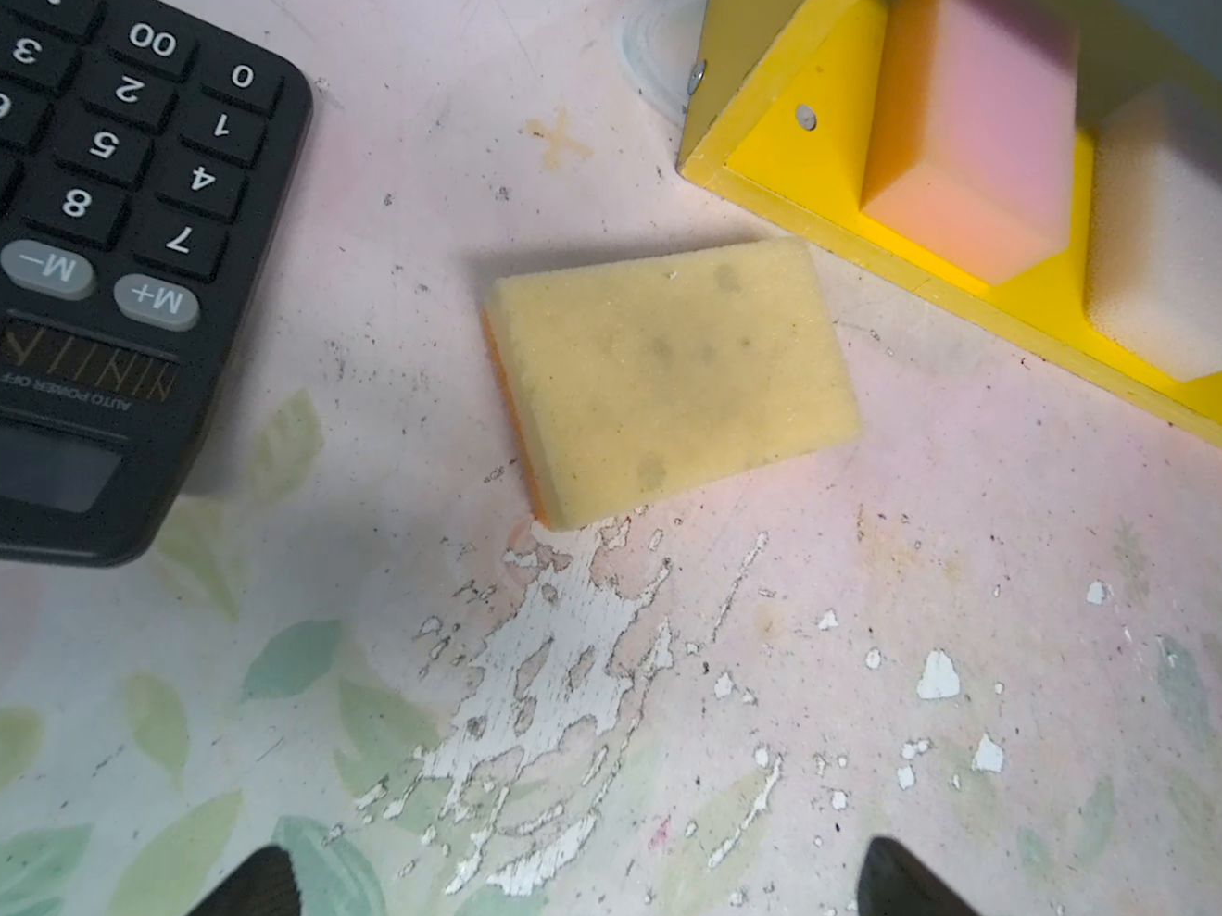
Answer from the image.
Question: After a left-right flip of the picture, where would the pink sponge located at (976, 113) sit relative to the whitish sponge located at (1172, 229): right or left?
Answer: right

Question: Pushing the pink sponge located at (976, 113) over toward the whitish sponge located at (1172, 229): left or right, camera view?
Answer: right

